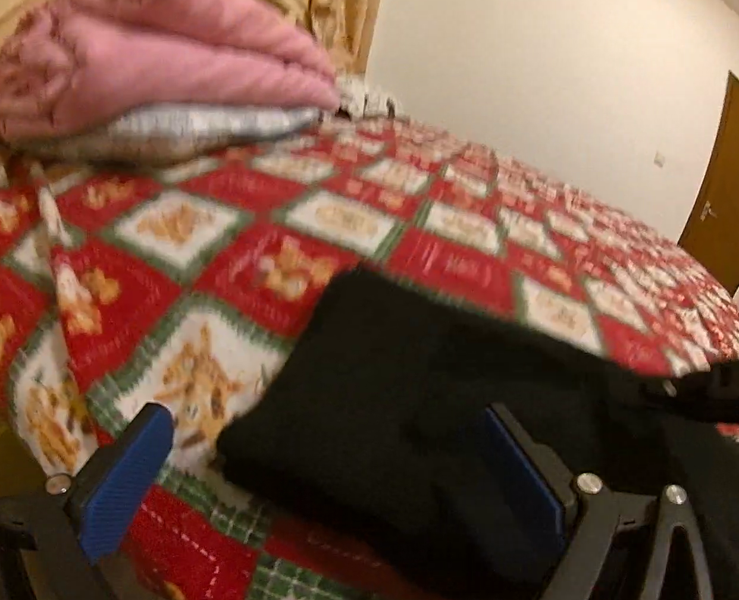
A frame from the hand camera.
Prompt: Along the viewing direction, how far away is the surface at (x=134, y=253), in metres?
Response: 0.195 m

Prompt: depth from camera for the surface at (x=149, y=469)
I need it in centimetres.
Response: 7.9 cm

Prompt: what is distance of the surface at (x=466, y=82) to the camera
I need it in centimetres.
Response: 197.3 cm

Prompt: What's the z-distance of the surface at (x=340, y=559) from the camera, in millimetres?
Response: 98 mm

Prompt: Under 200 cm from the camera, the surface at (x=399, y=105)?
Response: Yep

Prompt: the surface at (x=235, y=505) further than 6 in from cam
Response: Nope

